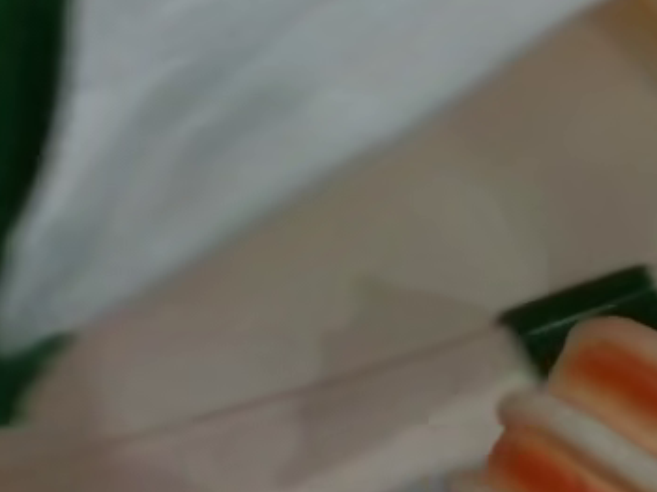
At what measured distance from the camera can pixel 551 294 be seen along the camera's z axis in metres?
0.286

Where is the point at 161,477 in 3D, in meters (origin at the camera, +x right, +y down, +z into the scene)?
(-0.037, 0.051, 0.248)

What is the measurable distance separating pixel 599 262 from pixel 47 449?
145 mm

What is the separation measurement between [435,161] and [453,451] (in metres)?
0.081

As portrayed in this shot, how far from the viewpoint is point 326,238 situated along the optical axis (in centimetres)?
28.5

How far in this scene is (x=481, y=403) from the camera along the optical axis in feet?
0.880

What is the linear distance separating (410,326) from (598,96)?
0.094 m

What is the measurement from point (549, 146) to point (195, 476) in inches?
5.24

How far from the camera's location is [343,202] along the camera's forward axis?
11.45 inches

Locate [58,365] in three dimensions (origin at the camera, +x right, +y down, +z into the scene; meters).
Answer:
(-0.061, 0.027, 0.257)

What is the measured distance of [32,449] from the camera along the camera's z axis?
0.246m

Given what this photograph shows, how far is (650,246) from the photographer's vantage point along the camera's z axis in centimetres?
29.8

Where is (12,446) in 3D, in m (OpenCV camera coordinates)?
(-0.069, 0.044, 0.246)

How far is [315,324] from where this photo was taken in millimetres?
272

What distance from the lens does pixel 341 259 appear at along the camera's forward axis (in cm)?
28.2

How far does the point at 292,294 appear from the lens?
276 millimetres

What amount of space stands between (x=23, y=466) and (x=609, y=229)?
0.159 meters
